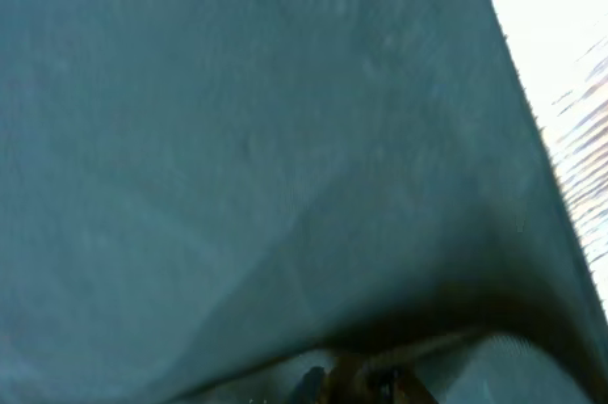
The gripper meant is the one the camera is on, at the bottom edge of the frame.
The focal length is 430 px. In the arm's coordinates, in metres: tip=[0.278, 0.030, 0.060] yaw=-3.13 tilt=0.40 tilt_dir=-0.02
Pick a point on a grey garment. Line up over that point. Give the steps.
Grey garment: at (247, 175)
Spot straight below the gripper: (434, 260)
Offset right in the image ≈ -0.080 m
Offset up in the image ≈ 0.022 m
Image right, in the arm's axes = (cos(yaw), sin(yaw)) = (cos(-3.13), sin(-3.13)) = (-1.000, -0.012)
Image up, in the arm's axes = (-sin(yaw), cos(yaw)) = (0.012, -1.000)
Move = offset right * image right + offset up * image up = -0.080 * (-1.000, -0.012) + 0.022 * (0.012, -1.000) = (0.080, -0.021) m
New position = tip + move = (0.278, 0.030) + (0.080, -0.021) = (0.358, 0.009) m
Length of the move = sqrt(0.080^2 + (-0.021)^2) = 0.083 m
Lined up before moving (within 0.02 m)? 0.083 >= 0.02, so no
